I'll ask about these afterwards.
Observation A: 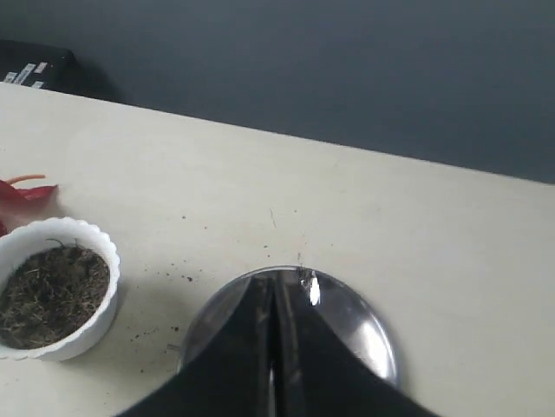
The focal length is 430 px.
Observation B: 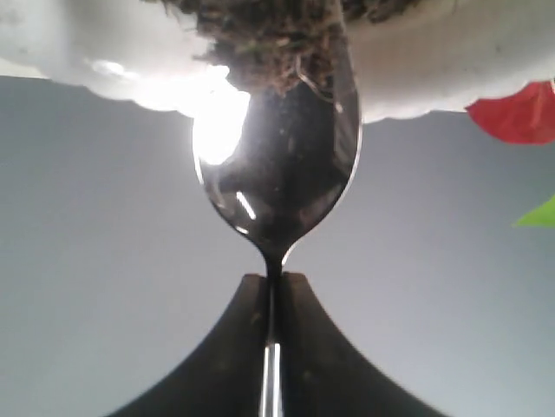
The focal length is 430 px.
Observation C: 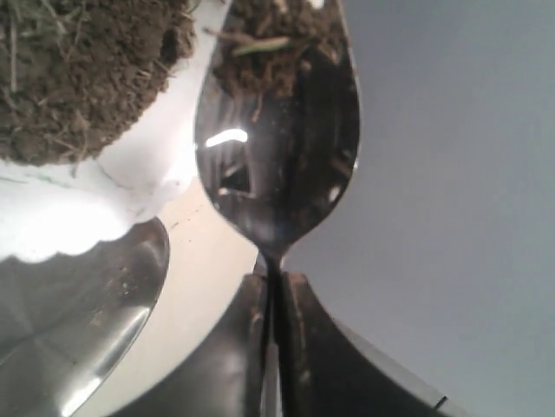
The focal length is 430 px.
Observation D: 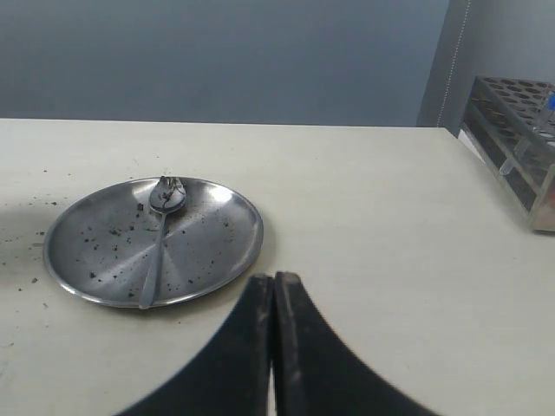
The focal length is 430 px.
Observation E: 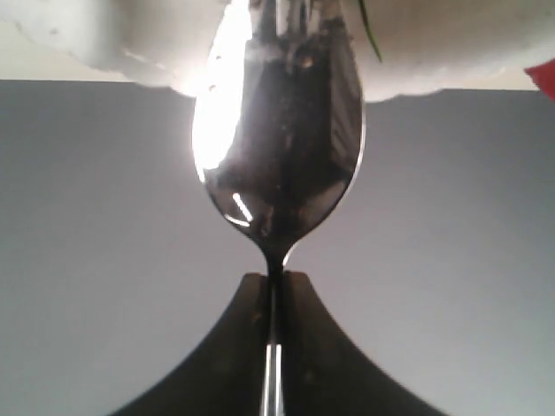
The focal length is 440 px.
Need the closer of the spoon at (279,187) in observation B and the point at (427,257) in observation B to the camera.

the spoon at (279,187) in observation B

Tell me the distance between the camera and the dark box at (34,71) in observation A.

101.9 centimeters

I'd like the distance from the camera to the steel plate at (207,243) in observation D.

42.4 centimeters

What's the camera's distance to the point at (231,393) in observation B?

6.5 centimeters

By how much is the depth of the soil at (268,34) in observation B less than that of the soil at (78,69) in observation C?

3.0 centimeters

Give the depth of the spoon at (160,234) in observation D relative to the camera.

42.6 centimeters

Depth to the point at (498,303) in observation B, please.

75.0 centimeters

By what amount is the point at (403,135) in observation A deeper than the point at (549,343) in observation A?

51.0 centimeters

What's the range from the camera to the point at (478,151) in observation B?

75.2 centimeters

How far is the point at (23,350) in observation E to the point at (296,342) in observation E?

67.0 centimeters

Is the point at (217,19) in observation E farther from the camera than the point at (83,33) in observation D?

no

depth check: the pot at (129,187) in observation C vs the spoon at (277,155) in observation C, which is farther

the pot

